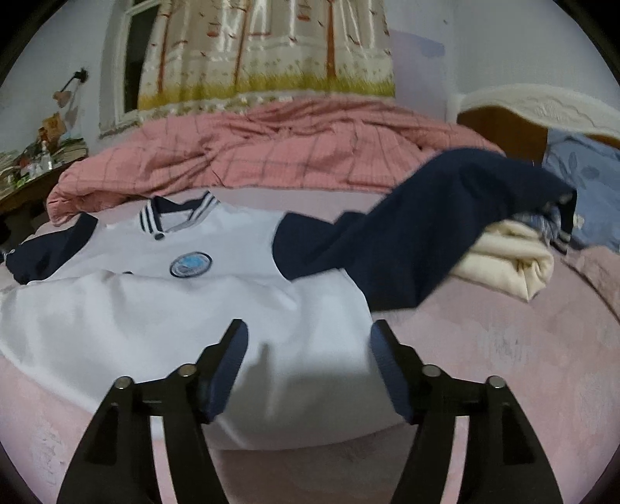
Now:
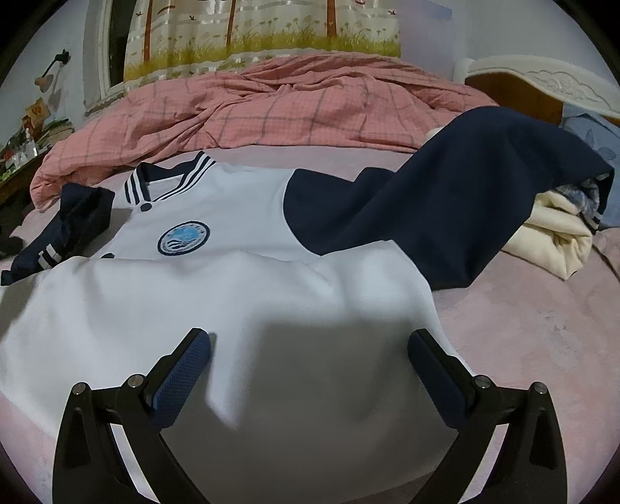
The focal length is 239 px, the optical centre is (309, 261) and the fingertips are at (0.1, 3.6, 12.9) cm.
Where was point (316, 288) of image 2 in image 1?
[286, 305]
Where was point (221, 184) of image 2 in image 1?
[223, 222]
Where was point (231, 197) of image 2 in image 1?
[230, 234]
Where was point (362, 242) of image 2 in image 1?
[322, 270]
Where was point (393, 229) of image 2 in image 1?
[354, 261]
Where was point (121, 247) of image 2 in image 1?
[139, 267]
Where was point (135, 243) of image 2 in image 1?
[151, 265]
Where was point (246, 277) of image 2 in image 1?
[235, 295]
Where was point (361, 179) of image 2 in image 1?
[338, 221]
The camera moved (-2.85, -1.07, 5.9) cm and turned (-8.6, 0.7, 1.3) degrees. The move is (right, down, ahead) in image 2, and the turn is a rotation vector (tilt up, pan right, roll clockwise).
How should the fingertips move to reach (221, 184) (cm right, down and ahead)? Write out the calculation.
Match in image 1: (223, 222)
Lens distortion: small
With the camera's turn undone = (223, 222) rotated by (8.6, -0.7, -1.3) degrees = (215, 186)
Shift in x = 215 - 221 = -6 px, too small to triangulate
Depth by eye: about 31.5 cm
Right of the camera: about -12.6 cm
Down from the camera: about -11.0 cm
Offset = (right, down, depth) - fingertips = (-12.6, -11.0, 31.5) - (0.1, 3.6, 12.9) = (-12.7, -14.6, 18.6) cm
Is that point where the fingertips would close? no
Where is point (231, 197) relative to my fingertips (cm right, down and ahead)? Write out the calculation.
Match in image 1: (230, 234)
Lens distortion: small
With the camera's turn undone = (230, 234) rotated by (8.6, -0.7, -1.3) degrees = (223, 198)
Shift in x = 223 - 231 = -8 px, too small to triangulate
Depth by eye: about 28.8 cm
Right of the camera: about -10.0 cm
Down from the camera: about -8.1 cm
Offset = (right, down, depth) - fingertips = (-10.0, -8.1, 28.8) - (0.1, 3.6, 12.9) = (-10.1, -11.7, 15.9) cm
Is that point where the fingertips would close? no
